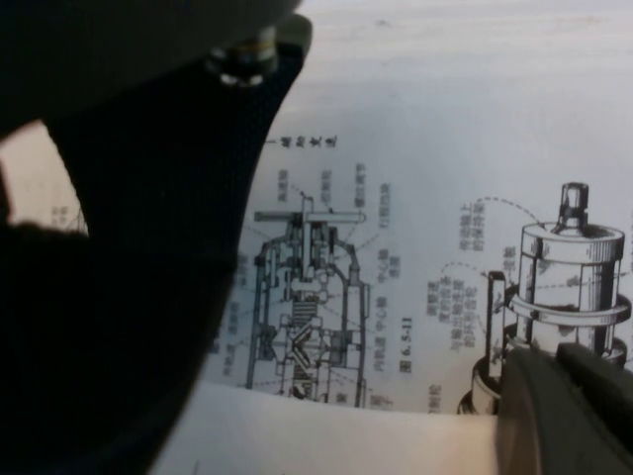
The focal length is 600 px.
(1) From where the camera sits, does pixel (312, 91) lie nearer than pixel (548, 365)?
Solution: no
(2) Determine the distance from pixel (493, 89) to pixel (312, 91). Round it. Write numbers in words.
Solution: five centimetres
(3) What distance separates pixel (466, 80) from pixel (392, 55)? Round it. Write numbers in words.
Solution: two centimetres
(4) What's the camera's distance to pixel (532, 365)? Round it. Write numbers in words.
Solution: ten centimetres
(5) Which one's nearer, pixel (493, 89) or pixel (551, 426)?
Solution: pixel (551, 426)
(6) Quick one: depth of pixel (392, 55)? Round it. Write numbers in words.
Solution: seventeen centimetres
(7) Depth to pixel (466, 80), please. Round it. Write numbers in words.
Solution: sixteen centimetres
